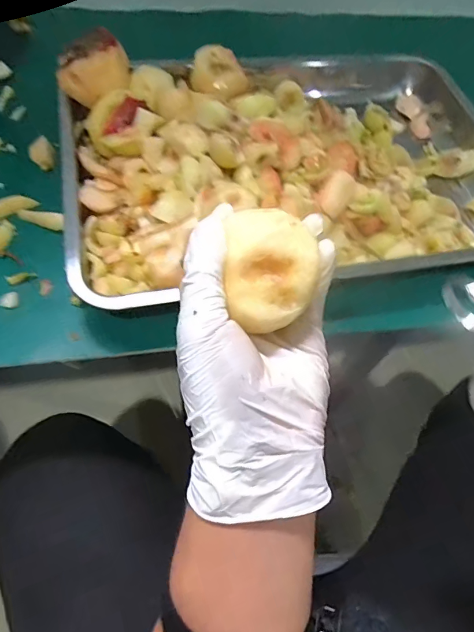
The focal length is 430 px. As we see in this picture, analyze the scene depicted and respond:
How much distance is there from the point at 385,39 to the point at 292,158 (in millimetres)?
624

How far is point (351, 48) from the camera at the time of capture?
904mm

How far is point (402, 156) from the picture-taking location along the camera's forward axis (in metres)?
0.50

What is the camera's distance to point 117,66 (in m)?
0.47

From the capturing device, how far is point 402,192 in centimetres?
47.8

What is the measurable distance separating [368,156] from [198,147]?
0.19m

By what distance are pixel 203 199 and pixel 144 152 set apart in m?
0.09

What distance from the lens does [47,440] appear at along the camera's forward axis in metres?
0.44

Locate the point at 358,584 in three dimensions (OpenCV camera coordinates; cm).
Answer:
(12.2, 26.9, 43.5)

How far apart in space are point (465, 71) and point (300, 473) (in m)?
0.88

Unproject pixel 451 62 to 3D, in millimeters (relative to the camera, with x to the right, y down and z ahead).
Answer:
(399, -472, 810)

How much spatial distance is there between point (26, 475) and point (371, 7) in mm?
1316

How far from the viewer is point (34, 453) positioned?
43.1 cm

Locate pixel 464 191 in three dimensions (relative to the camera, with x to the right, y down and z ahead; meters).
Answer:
(0.282, -0.154, 0.538)

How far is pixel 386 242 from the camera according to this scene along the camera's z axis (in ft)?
1.45

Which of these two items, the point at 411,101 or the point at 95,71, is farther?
the point at 411,101

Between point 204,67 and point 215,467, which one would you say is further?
point 204,67

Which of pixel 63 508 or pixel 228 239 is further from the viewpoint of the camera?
pixel 63 508

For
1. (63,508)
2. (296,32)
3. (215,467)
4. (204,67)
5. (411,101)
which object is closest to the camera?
(215,467)

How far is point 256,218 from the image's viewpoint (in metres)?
0.23

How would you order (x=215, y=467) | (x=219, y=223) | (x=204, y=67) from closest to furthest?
(x=215, y=467), (x=219, y=223), (x=204, y=67)

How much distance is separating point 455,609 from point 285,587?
1.006 ft

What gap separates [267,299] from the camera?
228 millimetres
